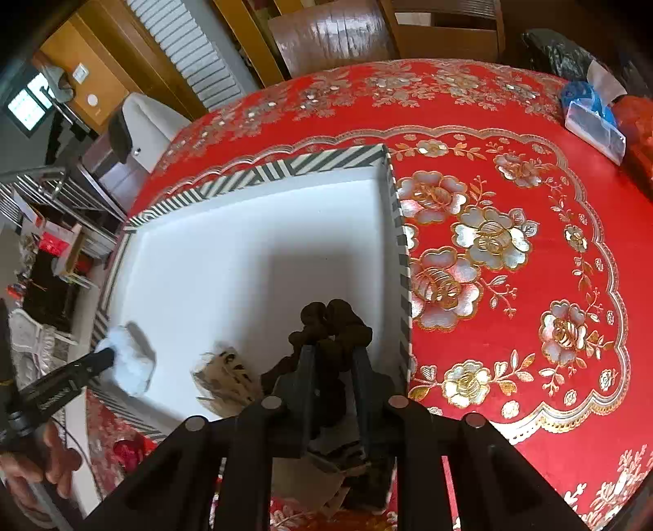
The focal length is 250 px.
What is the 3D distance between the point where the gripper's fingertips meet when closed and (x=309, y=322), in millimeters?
23

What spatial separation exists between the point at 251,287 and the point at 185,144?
389mm

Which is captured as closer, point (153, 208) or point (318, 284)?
point (318, 284)

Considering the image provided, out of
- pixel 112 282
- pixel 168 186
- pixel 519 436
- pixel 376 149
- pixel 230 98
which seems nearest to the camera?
pixel 519 436

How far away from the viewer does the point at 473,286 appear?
14.3cm

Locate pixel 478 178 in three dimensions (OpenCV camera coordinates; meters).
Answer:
(0.124, -0.093, 0.168)

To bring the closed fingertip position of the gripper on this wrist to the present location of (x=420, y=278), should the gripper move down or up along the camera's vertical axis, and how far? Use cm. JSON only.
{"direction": "up", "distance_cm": 4.4}

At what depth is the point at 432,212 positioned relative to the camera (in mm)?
169

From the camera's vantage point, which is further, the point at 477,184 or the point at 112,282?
the point at 112,282

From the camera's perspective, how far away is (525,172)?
0.515ft

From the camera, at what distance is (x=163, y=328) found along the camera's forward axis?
0.201 metres

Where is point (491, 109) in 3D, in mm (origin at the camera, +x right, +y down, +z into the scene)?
(193, -216, 194)

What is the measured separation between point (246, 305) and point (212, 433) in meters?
0.125

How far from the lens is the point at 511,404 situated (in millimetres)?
110

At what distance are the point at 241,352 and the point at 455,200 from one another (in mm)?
195

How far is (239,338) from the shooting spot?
173mm

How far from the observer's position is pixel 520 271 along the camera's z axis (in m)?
0.135

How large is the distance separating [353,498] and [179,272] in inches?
9.27

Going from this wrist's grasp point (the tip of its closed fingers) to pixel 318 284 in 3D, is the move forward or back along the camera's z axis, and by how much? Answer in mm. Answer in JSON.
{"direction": "forward", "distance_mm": 41}

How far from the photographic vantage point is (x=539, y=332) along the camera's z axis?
118 mm

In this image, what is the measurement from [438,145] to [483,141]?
0.051 m

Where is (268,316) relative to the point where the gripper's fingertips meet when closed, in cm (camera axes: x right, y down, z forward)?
(-4.3, -1.8, 4.3)

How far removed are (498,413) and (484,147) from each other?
224 millimetres

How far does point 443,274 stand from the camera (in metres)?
0.151

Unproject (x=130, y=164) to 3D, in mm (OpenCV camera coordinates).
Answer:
(-679, -430, 578)

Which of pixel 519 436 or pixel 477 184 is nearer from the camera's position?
pixel 519 436

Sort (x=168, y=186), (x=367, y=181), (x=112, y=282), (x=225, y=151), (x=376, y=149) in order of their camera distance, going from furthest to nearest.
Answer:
(x=168, y=186) → (x=225, y=151) → (x=112, y=282) → (x=367, y=181) → (x=376, y=149)
